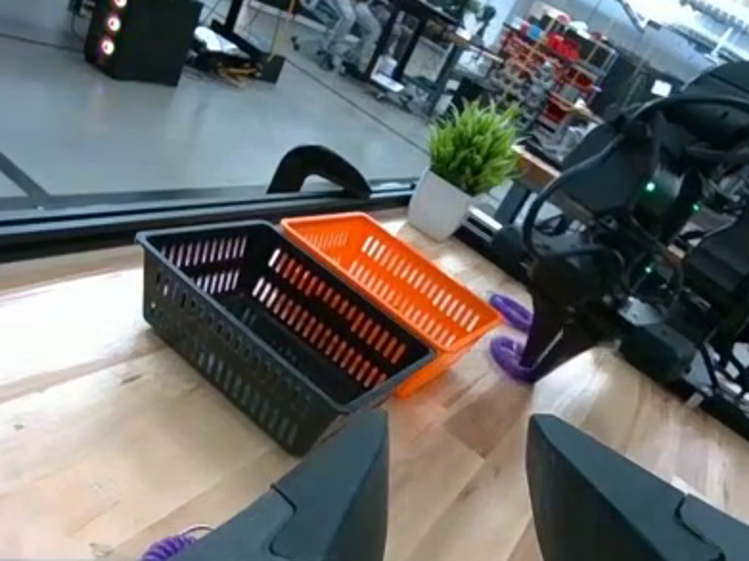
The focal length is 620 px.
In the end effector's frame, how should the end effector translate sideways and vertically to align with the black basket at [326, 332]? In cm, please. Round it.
Left: 7 centimetres, then down: 8 centimetres.
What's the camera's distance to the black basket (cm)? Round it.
42 centimetres.
